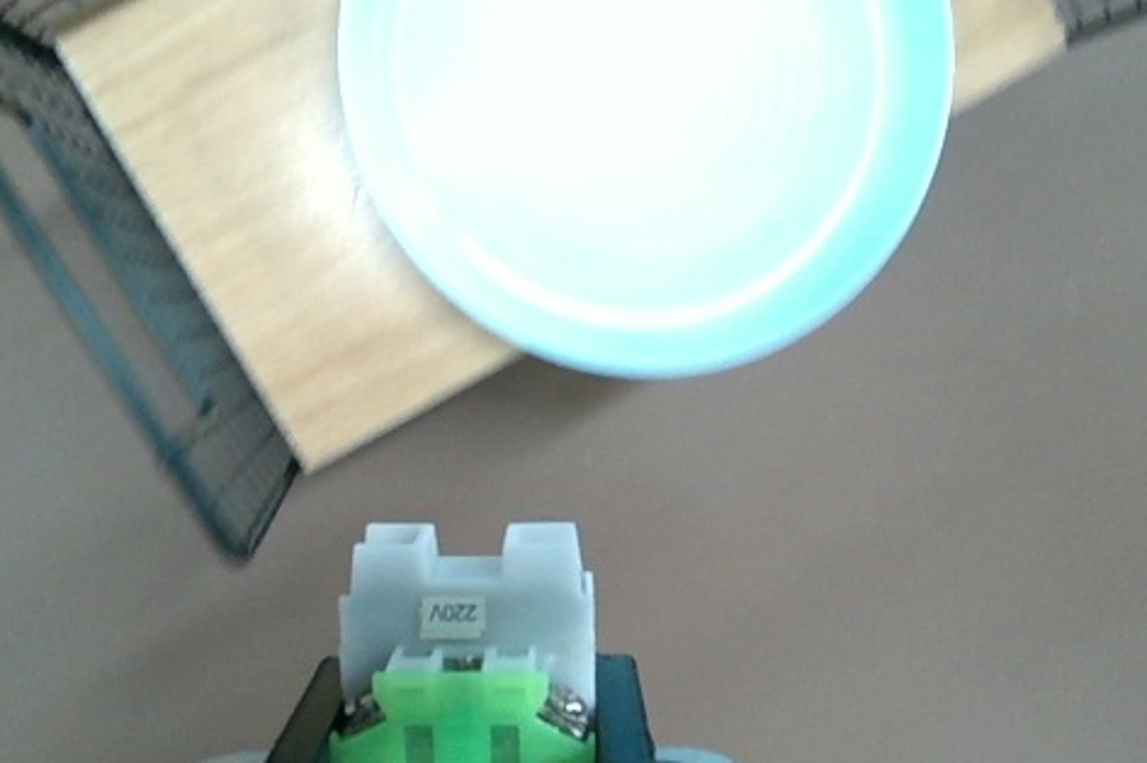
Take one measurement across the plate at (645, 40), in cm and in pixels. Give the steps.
Real span ≈ 18.6 cm
Edges: (338, 68), (951, 68)
Apparent span = 951 - 338 = 613 px
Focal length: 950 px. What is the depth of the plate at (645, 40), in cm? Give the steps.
Distance from the camera = focal length × real span / apparent span = 950 × 18.6 / 613 = 28.8 cm
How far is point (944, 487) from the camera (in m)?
0.493
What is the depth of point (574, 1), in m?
0.294
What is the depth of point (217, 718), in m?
0.456
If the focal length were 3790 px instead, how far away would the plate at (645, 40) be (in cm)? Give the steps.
Distance from the camera = focal length × real span / apparent span = 3790 × 18.6 / 613 = 115.0 cm
